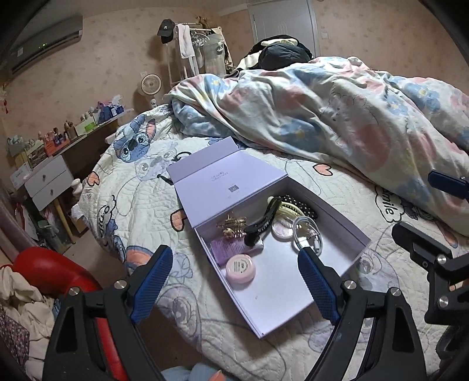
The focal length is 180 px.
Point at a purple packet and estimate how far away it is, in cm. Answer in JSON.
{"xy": [232, 248], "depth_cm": 32.0}
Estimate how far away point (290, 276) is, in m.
0.270
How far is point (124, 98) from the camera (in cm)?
137.2
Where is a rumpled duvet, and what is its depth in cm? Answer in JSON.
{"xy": [337, 117], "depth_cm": 39.8}
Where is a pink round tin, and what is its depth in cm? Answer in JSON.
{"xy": [240, 268], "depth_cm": 28.0}
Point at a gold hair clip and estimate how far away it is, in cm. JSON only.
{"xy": [232, 227], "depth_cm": 33.0}
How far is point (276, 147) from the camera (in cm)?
53.5
